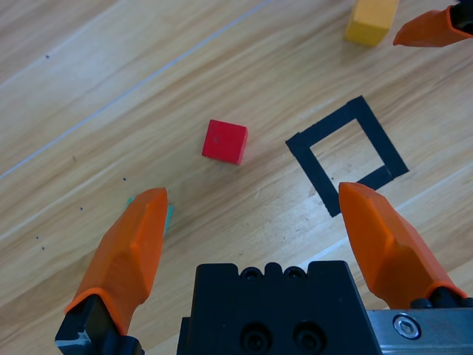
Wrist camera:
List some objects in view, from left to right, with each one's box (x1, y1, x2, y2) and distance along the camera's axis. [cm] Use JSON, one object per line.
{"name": "red cube", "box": [202, 120, 248, 165], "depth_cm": 30.5}
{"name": "black tape square", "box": [286, 96, 409, 217], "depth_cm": 33.8}
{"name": "yellow block", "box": [345, 0, 398, 47], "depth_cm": 29.4}

